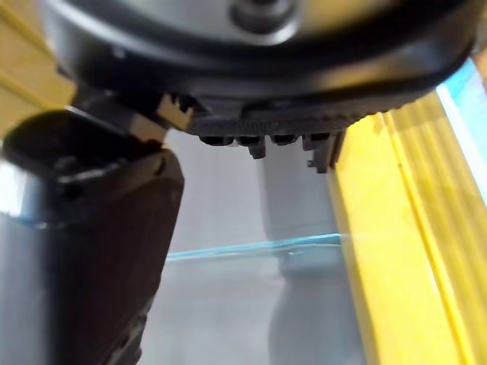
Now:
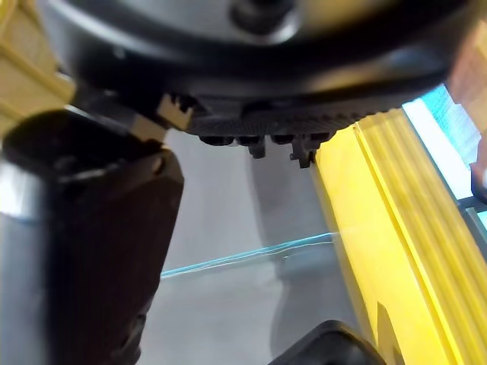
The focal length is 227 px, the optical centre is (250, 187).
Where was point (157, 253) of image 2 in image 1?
on the gripper
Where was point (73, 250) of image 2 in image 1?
on the gripper
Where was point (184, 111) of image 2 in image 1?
on the gripper
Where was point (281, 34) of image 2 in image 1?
moved
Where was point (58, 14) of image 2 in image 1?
on the gripper
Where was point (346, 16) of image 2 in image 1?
on the gripper
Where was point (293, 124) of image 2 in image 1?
on the gripper
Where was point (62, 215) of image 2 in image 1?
on the gripper
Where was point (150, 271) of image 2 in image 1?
on the gripper
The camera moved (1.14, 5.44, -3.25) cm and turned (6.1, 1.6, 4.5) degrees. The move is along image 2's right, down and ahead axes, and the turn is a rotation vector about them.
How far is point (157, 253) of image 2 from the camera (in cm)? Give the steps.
Same point in image 1: it moves with the camera, so can't triangulate
Depth by eye ≈ 6.9 cm
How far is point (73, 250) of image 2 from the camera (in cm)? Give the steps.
Same point in image 1: it moves with the camera, so can't triangulate
Depth by eye ≈ 4.3 cm
